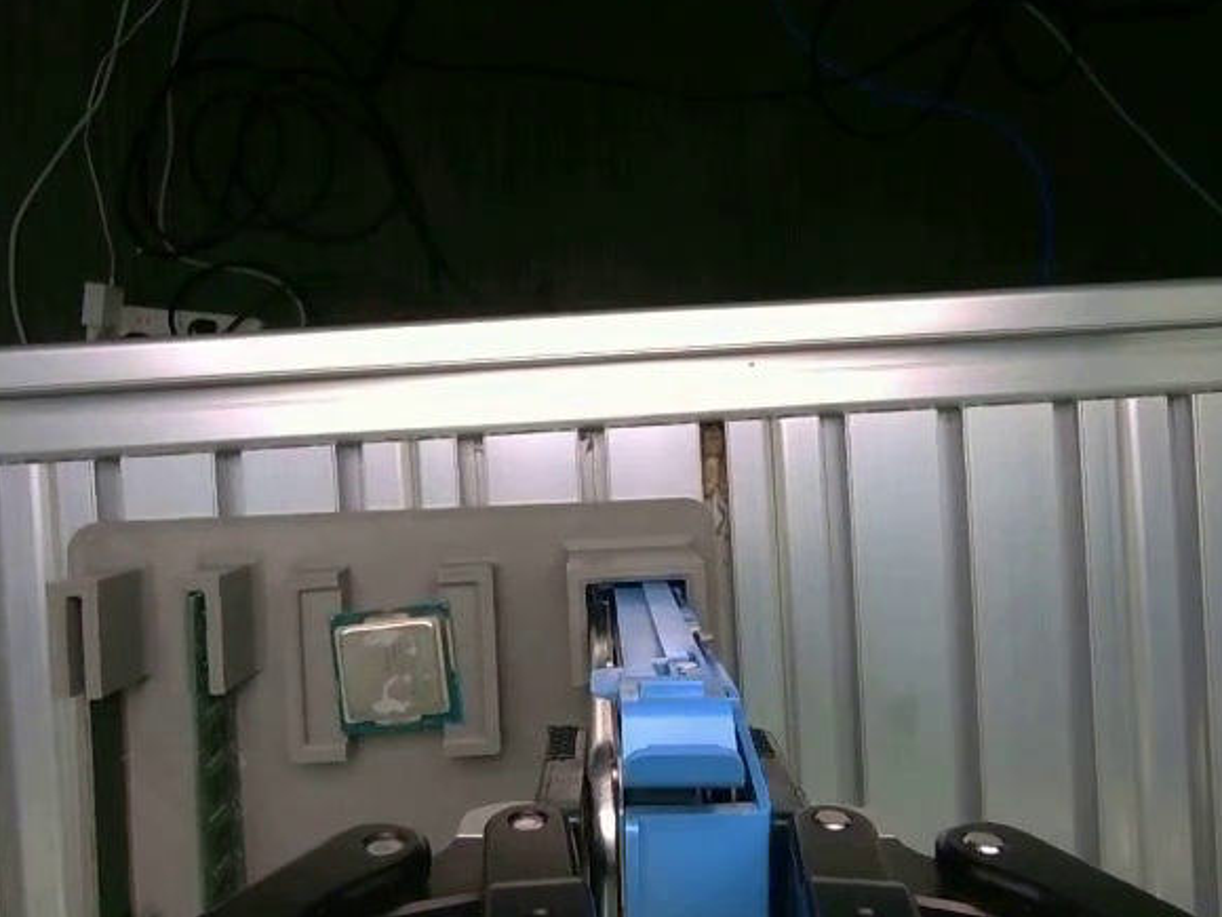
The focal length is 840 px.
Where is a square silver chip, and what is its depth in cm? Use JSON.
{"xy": [392, 673], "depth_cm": 25.3}
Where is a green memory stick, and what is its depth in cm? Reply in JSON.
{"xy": [203, 745], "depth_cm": 24.3}
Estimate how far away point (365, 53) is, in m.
1.096
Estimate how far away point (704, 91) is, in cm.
110.5
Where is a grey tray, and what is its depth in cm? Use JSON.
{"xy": [510, 534], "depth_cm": 26.7}
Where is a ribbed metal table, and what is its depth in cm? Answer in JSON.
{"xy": [997, 597], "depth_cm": 27.9}
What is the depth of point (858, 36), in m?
1.110
